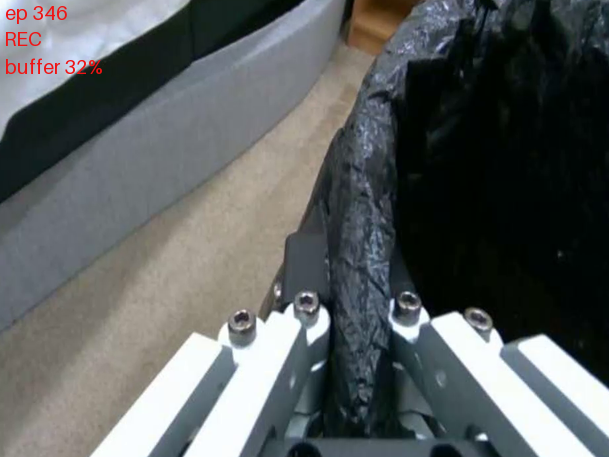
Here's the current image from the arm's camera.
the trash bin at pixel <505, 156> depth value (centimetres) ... 19.0
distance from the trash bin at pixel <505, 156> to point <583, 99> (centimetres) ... 4.1
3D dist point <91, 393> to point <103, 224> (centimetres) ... 20.0
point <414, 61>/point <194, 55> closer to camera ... point <414, 61>
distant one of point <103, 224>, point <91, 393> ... point <103, 224>
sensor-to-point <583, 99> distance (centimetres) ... 15.6
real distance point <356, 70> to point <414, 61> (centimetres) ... 96.9
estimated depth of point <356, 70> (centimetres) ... 104.1
